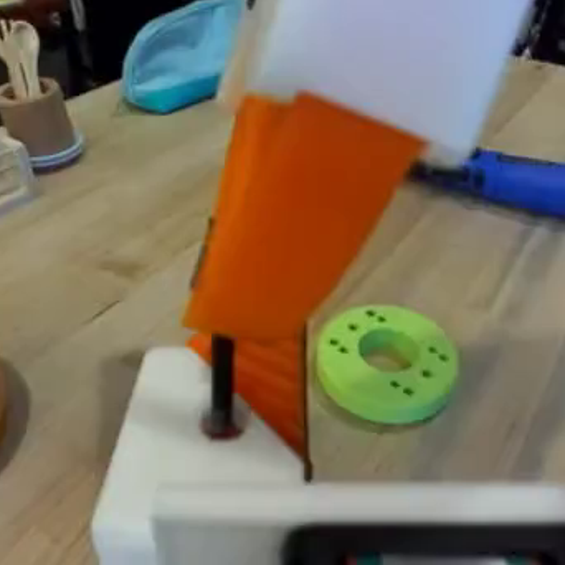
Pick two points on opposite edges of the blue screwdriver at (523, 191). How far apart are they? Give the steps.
Real size ≈ 4.4 cm
Opposite edges: (520, 209), (529, 158)
Size in the image = √((529 − 520)² + (209 − 158)²) = 52 px
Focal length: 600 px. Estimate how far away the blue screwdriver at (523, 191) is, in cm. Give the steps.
Distance from the camera = focal length × real size ÷ size in the image = 600 × 4.4 ÷ 52 = 50.8 cm
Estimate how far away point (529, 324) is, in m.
0.43
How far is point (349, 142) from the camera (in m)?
0.08
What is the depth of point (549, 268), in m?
0.48
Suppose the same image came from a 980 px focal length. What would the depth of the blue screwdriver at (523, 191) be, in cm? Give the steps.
Distance from the camera = focal length × real size ÷ size in the image = 980 × 4.4 ÷ 52 = 82.9 cm
